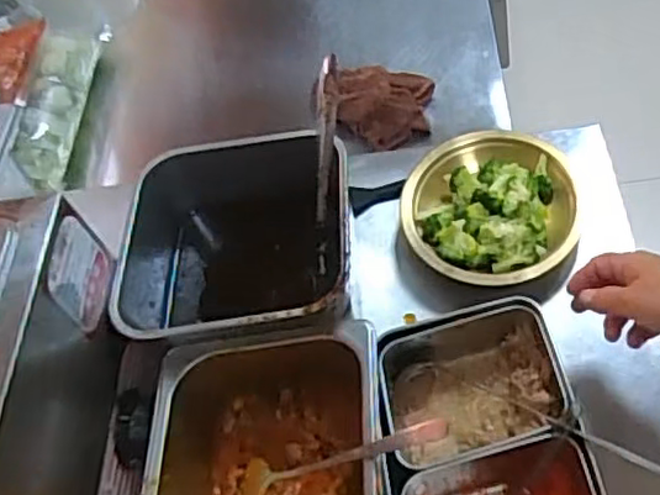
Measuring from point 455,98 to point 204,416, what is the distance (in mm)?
440

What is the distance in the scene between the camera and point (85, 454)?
62.0 centimetres

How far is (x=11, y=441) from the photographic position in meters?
0.586

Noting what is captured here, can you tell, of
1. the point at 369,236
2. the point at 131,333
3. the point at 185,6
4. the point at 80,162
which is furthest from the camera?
the point at 185,6

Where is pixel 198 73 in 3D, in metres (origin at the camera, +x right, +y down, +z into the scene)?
(-0.192, -0.269, 1.181)

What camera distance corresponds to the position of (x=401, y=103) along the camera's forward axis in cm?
83.9

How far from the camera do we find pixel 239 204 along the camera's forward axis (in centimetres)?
72.8

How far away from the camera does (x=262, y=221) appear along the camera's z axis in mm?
725

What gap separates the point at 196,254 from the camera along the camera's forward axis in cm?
73.9

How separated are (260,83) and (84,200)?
0.851 feet

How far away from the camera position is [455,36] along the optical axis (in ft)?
3.014

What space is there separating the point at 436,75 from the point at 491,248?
0.295 metres

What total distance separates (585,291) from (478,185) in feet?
0.617

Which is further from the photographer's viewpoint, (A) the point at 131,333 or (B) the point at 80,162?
(B) the point at 80,162

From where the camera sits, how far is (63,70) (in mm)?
953

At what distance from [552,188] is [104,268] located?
0.398 metres

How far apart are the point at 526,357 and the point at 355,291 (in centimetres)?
19.0

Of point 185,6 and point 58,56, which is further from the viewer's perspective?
point 185,6

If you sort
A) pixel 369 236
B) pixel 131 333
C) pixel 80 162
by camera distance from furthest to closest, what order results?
pixel 80 162 > pixel 369 236 > pixel 131 333

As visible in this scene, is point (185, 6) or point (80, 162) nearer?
point (80, 162)

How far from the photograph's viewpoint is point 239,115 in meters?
0.998

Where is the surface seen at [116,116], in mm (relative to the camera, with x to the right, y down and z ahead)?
(-268, -177, 1047)

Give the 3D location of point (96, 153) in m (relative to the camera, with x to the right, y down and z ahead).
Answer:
(-0.266, -0.118, 0.964)
